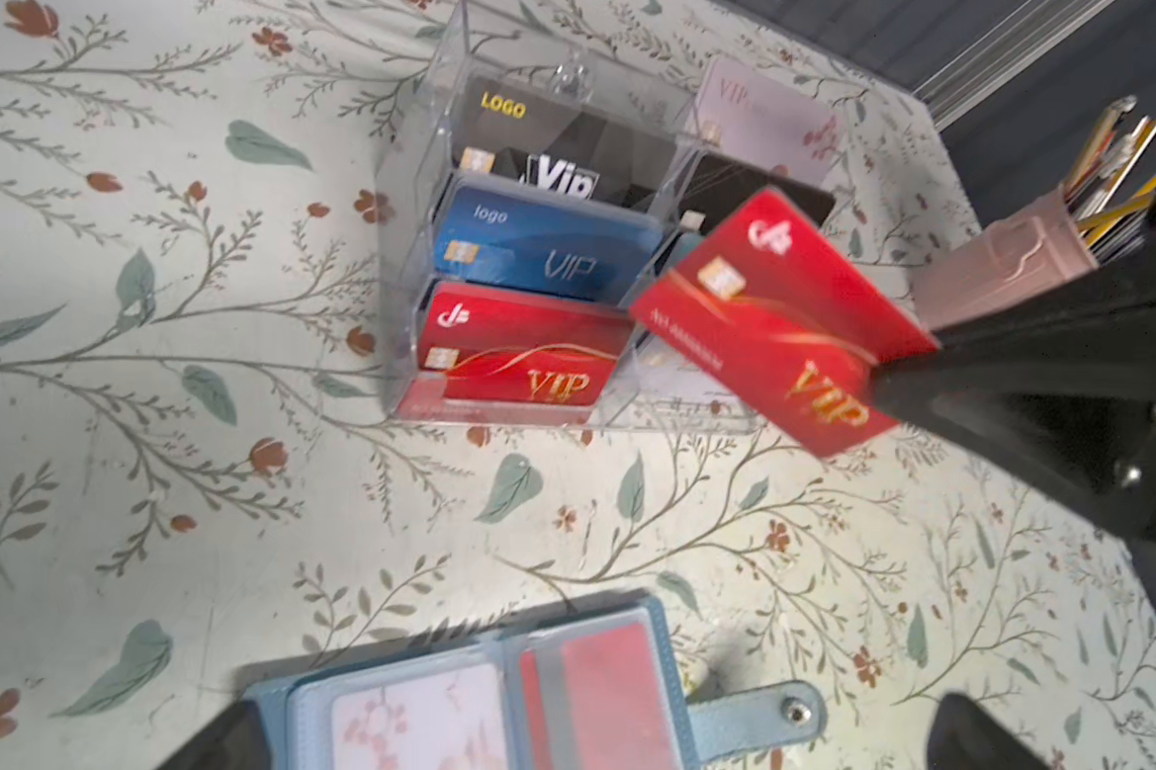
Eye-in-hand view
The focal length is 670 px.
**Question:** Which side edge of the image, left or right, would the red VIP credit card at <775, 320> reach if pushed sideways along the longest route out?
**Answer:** left

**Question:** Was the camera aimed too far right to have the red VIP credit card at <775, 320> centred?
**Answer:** no

